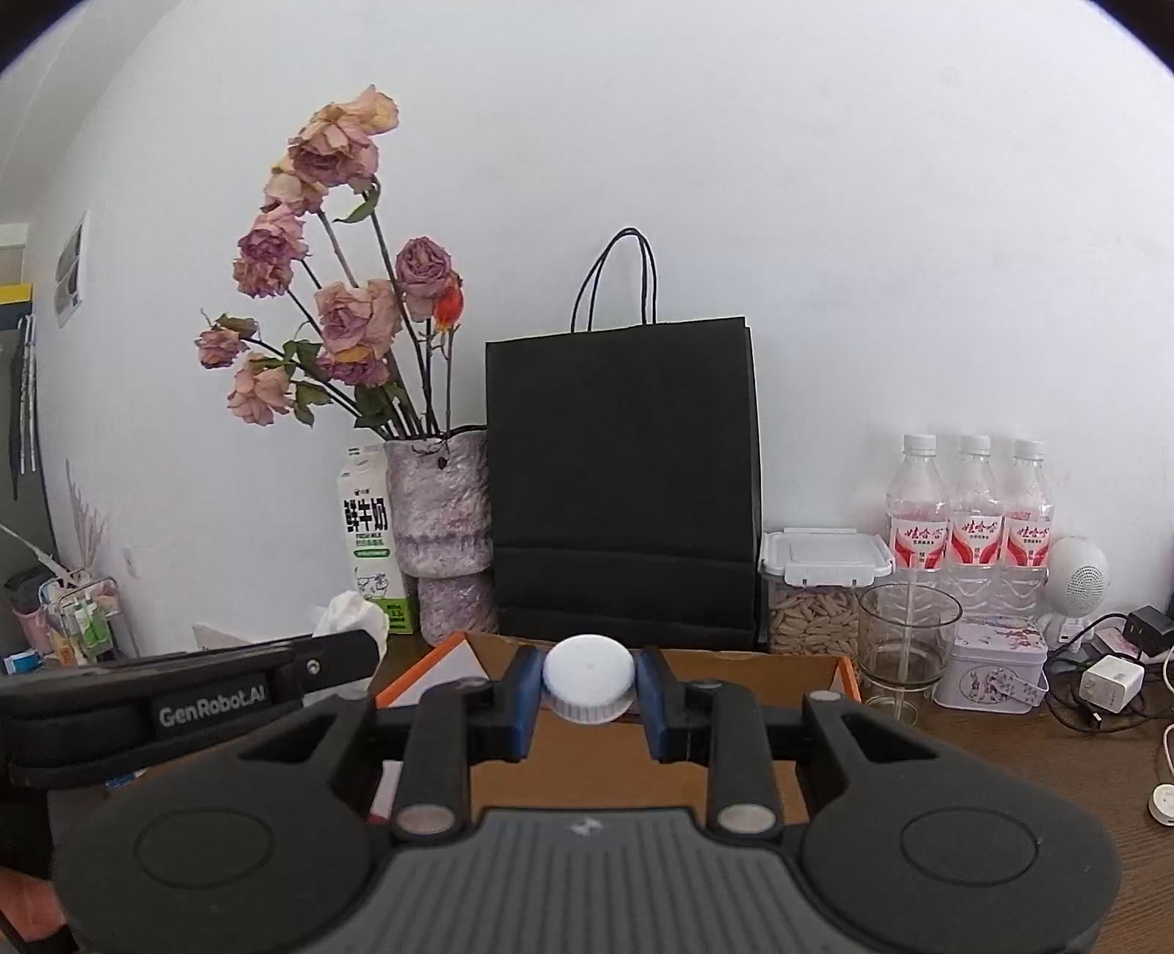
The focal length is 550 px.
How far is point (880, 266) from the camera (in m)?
0.430
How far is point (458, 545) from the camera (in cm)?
54.5
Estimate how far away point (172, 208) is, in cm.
77.2
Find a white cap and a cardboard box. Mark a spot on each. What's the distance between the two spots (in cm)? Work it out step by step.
White cap: pixel (589, 681), depth ≈ 12.3 cm
Cardboard box: pixel (742, 665), depth ≈ 39.9 cm
Offset across the image ≈ 13.5 cm
Depth offset = 39.9 − 12.3 = 27.6 cm
Total distance = √(offset across the image² + depth offset²) = √(13.5² + 27.6²) = 30.7 cm
